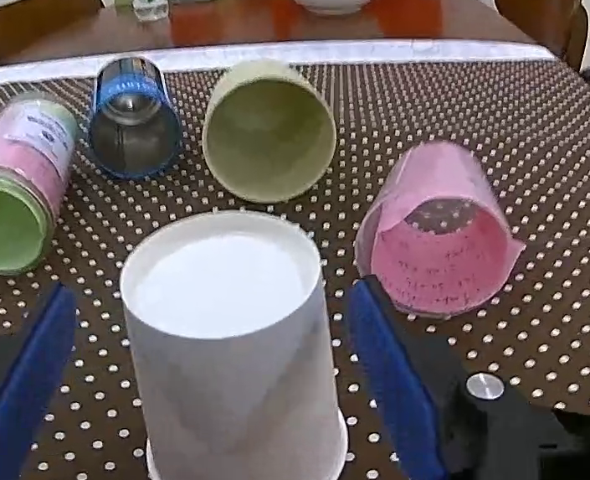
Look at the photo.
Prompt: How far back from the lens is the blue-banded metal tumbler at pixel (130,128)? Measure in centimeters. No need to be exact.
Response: 34

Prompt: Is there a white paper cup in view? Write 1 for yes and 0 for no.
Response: 1

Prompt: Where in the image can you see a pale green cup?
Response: (269,132)

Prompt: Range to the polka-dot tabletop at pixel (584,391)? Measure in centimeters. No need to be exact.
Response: 19

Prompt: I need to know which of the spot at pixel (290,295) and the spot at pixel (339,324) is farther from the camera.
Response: spot at pixel (339,324)

